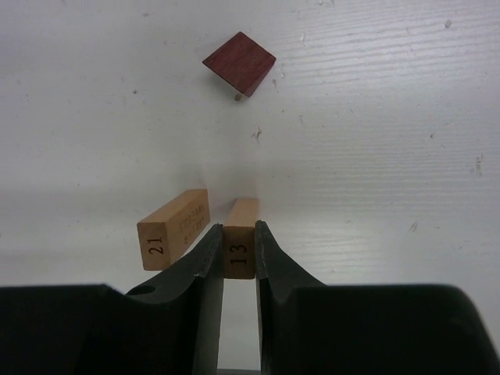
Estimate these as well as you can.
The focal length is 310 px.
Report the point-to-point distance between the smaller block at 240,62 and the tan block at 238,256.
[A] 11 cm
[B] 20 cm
A
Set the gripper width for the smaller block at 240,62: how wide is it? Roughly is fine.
3 cm.
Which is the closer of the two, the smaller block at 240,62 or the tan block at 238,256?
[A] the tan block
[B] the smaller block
A
